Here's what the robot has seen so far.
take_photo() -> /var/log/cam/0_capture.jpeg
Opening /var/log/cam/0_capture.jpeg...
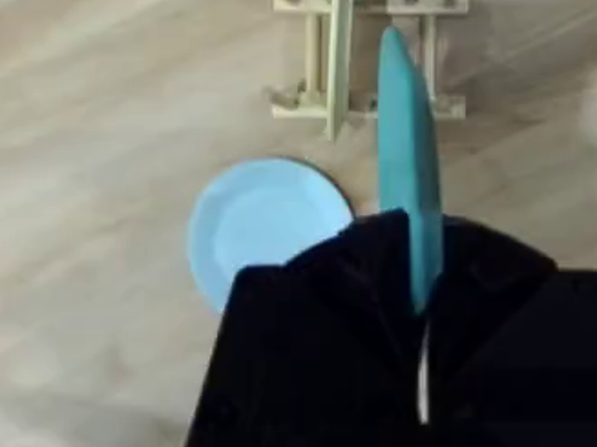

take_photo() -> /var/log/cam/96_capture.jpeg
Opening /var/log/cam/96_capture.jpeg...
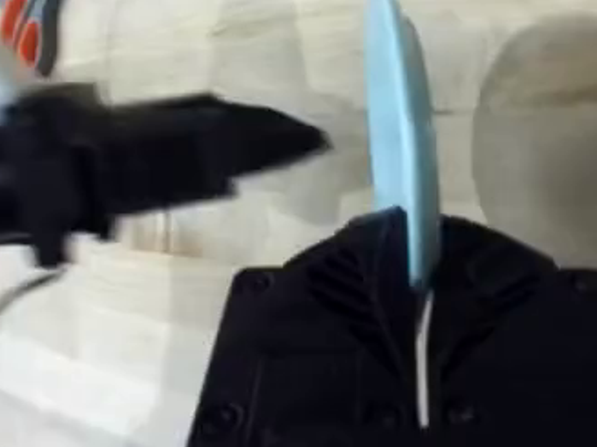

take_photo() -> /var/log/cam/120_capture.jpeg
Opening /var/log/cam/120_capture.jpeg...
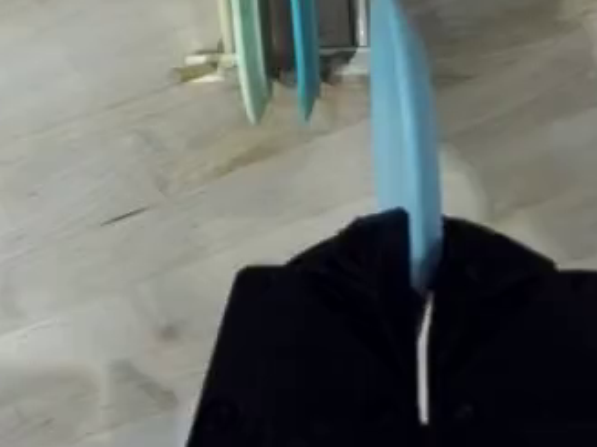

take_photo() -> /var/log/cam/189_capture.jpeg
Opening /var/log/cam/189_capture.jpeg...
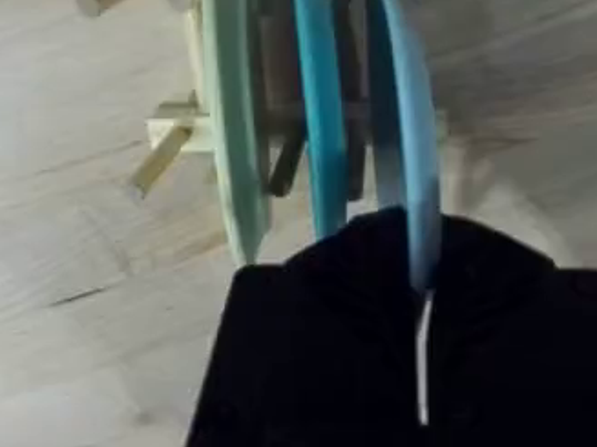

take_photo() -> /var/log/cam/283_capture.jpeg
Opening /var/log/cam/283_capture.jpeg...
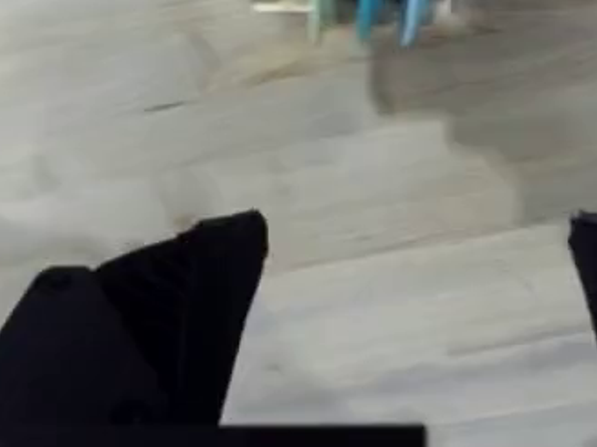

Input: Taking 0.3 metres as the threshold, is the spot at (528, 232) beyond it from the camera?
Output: yep
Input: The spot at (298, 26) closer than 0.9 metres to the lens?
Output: yep
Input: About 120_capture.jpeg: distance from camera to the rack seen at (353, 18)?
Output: 0.381 metres
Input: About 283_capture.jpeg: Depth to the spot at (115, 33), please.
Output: 0.479 metres
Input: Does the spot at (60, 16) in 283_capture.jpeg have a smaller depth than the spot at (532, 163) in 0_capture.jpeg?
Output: nope
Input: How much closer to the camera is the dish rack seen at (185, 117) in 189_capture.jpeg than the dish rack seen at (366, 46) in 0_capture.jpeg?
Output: 0.144 metres
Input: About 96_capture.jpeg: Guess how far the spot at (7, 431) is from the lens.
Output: 0.638 metres
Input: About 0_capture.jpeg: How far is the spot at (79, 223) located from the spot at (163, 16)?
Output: 0.154 metres
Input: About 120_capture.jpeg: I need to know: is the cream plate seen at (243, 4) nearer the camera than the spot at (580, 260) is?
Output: yep
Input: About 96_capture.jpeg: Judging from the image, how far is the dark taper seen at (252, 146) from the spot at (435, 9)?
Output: 0.117 metres
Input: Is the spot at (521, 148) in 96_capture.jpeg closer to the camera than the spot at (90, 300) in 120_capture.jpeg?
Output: yep
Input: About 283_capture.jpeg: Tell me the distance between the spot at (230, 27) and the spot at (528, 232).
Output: 0.249 metres
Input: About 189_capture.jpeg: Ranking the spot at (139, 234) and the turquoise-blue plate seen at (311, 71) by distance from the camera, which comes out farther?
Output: the spot at (139, 234)
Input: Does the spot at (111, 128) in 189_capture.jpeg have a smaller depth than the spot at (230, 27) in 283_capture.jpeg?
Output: yep
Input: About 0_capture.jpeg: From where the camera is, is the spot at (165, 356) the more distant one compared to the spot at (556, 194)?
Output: yep
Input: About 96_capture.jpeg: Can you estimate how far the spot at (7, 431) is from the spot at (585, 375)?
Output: 0.615 metres
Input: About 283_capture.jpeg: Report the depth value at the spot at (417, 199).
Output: 0.466 metres
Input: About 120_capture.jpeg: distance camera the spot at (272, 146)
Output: 0.418 metres
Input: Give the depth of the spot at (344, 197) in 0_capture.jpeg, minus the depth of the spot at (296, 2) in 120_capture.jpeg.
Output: 0.167 metres
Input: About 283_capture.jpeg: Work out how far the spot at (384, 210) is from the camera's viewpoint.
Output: 0.474 metres
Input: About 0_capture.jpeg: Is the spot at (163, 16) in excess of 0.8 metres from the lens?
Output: nope
